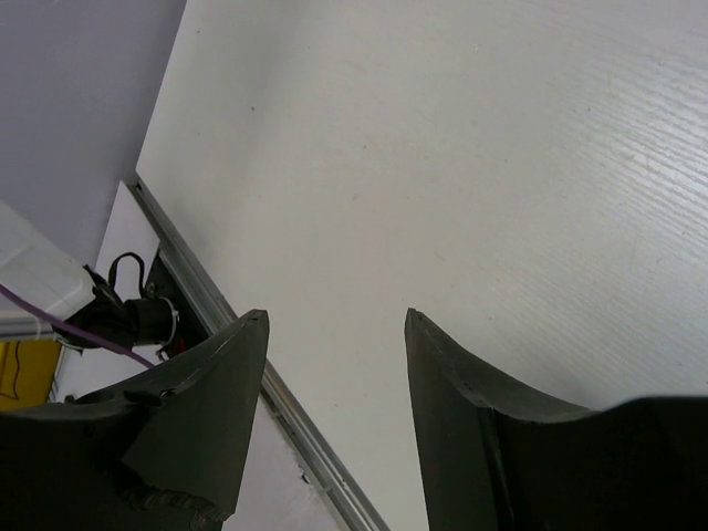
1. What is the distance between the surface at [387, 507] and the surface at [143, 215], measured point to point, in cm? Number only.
55.7
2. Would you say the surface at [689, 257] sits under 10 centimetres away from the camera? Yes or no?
no
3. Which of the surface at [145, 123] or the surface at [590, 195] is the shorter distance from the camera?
surface at [590, 195]
